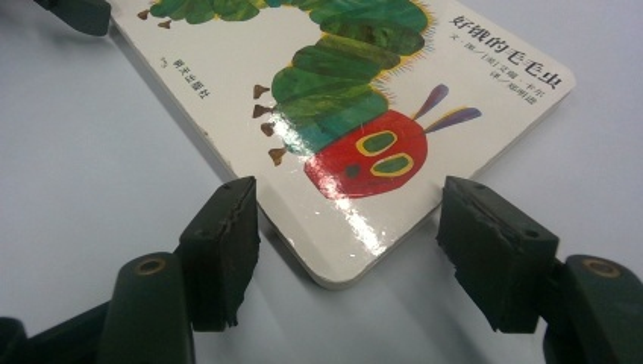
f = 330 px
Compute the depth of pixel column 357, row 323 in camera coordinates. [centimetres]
9.5 centimetres
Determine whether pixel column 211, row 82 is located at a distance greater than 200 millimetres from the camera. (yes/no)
No
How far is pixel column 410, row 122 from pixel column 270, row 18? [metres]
0.078 metres
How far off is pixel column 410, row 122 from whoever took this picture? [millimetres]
106 millimetres
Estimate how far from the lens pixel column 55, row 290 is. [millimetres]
101 millimetres
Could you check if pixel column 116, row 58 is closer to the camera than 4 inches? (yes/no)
No
